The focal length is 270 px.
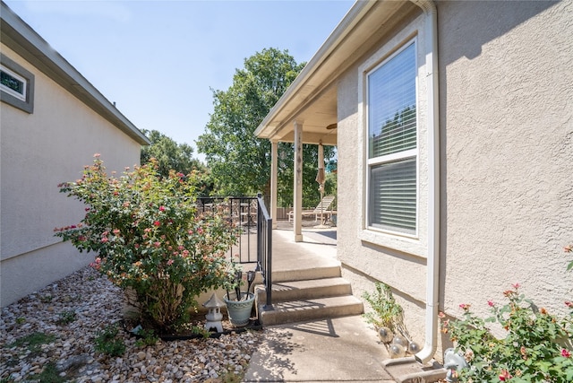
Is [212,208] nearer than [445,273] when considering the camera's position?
No

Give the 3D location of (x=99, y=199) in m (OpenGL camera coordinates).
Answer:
(-1.93, -0.08, -2.83)

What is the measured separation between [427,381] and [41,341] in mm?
3692

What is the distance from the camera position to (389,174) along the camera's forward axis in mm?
3150

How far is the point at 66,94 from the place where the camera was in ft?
17.3

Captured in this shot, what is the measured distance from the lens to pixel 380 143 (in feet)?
10.8

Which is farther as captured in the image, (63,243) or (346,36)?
(63,243)

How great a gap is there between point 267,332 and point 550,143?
2962 mm

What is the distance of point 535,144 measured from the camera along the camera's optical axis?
1739 millimetres

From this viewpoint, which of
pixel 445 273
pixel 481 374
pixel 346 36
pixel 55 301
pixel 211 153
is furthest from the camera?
pixel 211 153

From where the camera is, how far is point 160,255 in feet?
8.76

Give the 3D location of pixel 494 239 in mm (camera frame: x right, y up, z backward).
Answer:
(1504, -349, -1977)

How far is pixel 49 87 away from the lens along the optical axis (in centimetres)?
472

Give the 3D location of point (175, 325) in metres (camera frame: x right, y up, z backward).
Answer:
(-1.23, -1.47, -3.01)

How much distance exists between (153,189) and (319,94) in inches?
124

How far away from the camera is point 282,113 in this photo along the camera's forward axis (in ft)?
19.5

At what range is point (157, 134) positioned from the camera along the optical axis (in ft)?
93.1

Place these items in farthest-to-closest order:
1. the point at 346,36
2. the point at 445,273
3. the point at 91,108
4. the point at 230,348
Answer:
the point at 91,108 > the point at 346,36 > the point at 230,348 > the point at 445,273

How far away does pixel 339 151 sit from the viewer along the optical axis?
165 inches

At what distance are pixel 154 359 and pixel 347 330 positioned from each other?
2.00m

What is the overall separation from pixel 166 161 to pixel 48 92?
60.4ft

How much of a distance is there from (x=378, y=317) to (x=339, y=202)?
5.44 ft

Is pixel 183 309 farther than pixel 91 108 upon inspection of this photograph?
No
